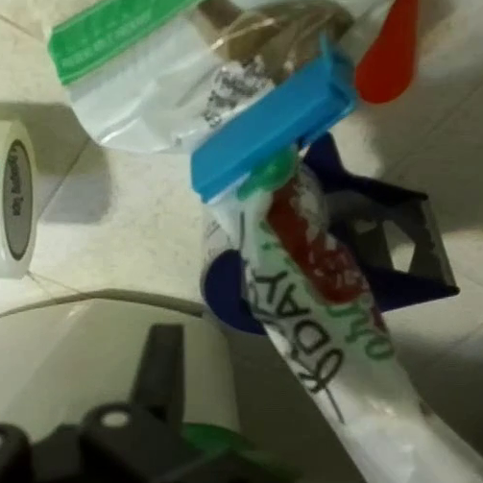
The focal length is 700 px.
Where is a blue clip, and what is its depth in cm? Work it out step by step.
Pixel: (307, 104)
Endpoints: (199, 196), (351, 62)
Apparent size = √((351 − 199)² + (196 − 62)²) = 203 px
Real size ≈ 5.3 cm
Depth = focal length × real size ÷ apparent size = 700 × 5.3 ÷ 203 = 18.3 cm
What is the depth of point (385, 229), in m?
0.279
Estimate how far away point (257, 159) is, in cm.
18.1
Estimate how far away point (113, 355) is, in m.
0.299
